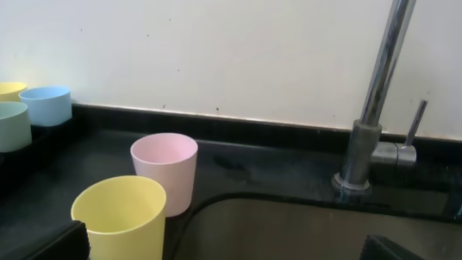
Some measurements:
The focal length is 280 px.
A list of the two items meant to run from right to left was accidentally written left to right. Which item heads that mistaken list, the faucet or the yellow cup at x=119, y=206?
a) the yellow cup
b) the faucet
a
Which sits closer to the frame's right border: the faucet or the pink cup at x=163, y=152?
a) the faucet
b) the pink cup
a
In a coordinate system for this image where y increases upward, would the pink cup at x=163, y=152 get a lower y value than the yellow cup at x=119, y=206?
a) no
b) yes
a
